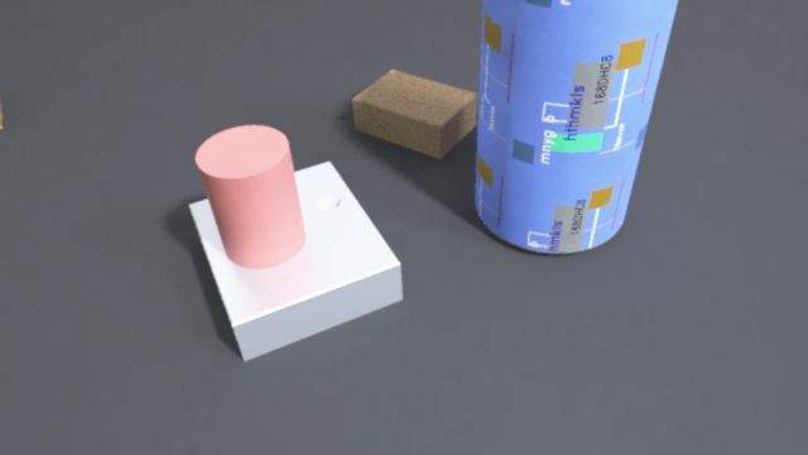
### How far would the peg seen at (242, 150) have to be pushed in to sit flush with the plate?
1.7 inches

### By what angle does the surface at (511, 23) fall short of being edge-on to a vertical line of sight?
0 degrees

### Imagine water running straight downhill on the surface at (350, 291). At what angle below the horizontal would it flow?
90 degrees

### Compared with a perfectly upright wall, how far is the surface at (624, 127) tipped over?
0 degrees

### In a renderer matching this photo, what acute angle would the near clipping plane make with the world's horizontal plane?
48 degrees

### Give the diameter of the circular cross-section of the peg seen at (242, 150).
1.3 inches

